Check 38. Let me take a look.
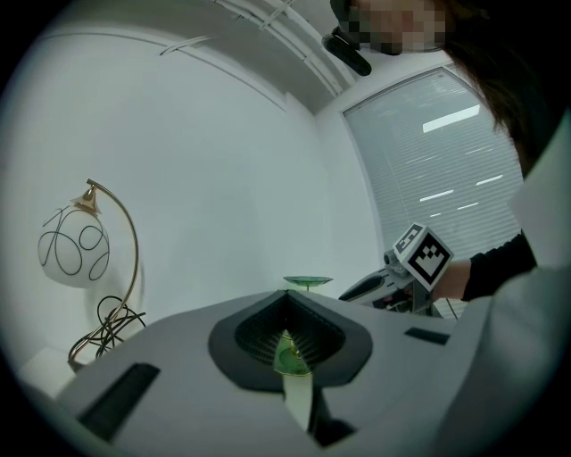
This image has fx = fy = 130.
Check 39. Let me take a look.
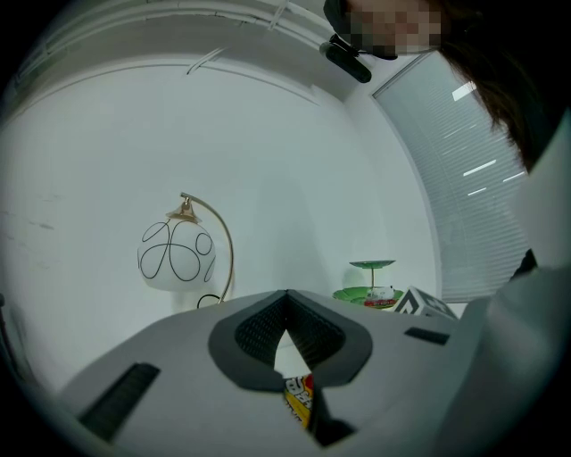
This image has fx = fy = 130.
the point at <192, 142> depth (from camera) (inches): 14.5
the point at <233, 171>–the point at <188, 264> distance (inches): 13.9
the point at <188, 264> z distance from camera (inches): 6.2
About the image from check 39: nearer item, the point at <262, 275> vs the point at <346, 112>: point at <262, 275>
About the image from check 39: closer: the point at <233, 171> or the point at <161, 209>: point at <161, 209>
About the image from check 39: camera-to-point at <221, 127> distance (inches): 16.8
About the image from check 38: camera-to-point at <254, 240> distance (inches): 18.5
